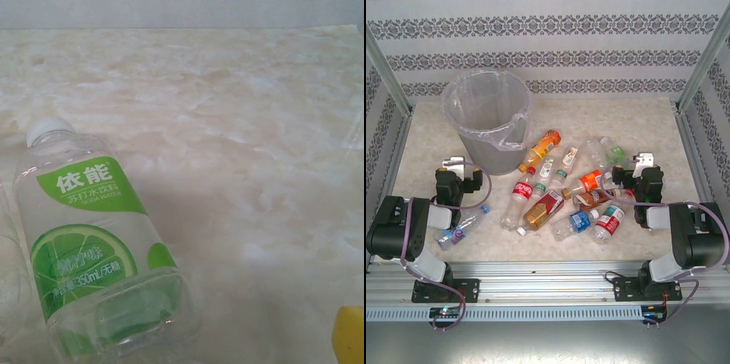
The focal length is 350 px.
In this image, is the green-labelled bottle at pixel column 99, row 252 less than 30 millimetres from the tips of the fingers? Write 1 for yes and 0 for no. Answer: 0
